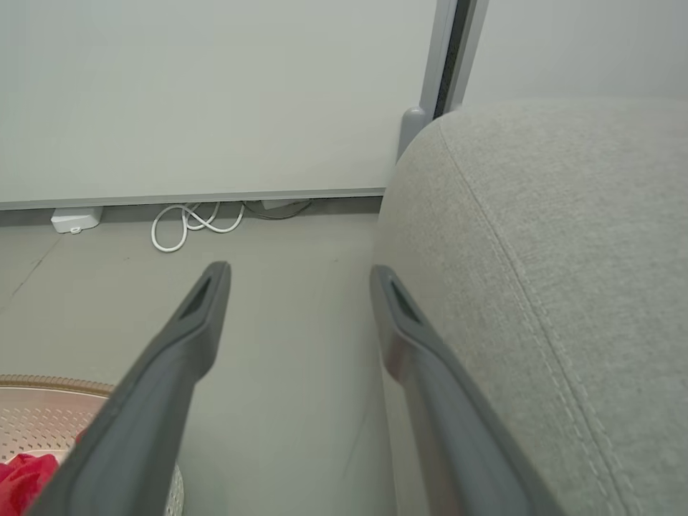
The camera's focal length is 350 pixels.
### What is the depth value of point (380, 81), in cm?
About 57.9 cm.

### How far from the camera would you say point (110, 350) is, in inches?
The depth is 20.0 in.

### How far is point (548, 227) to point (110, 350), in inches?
My estimate is 23.2 in.

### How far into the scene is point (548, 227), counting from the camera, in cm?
The camera is 20.9 cm from point (548, 227).

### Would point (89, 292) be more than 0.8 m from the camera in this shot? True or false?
false

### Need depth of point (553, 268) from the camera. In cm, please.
18.9 cm, roughly.

